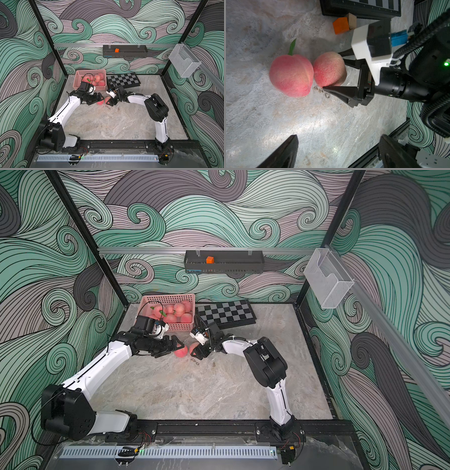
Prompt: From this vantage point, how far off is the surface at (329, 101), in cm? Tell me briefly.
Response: Maybe 27.5 cm.

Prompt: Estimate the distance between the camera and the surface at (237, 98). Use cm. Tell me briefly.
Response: 16.5 cm.

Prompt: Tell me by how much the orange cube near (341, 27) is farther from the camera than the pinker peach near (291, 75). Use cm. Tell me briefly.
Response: by 9.5 cm

